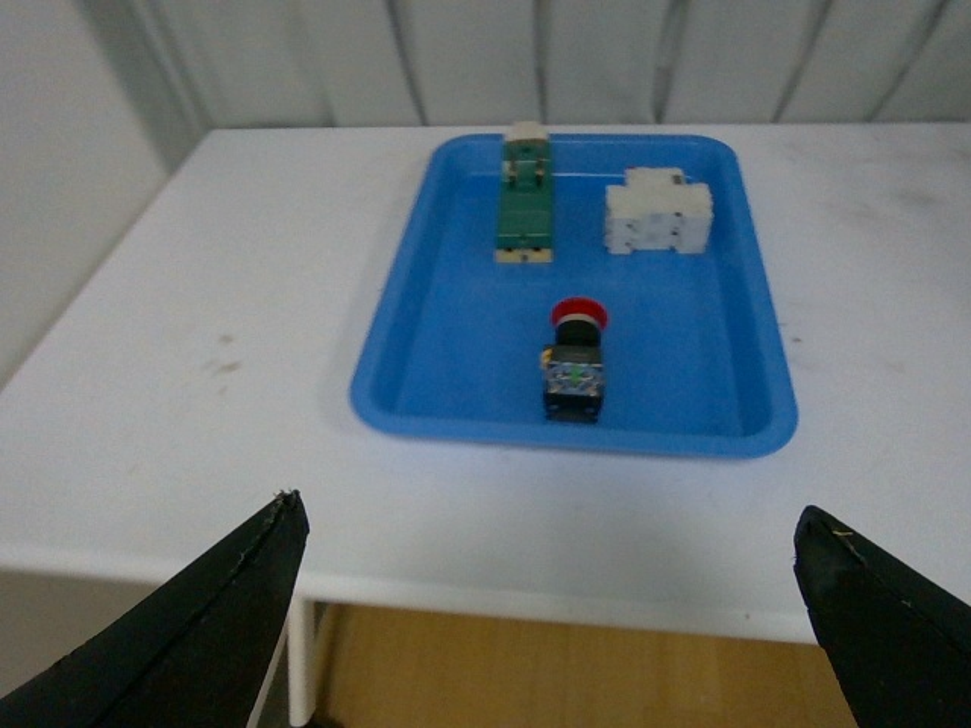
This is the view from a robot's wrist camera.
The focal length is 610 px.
If the gripper needs to reach the white block @ x=657, y=216, does it go left or right from the camera's viewpoint?
=> right
If each object's y is its pixel distance from the top edge of the image, which is nearer zero, the button @ x=578, y=355 or the white block @ x=657, y=216?
=> the white block
Viewed in portrait after a clockwise quarter-turn, does the white block @ x=657, y=216 lie toward the bottom or top?
=> bottom
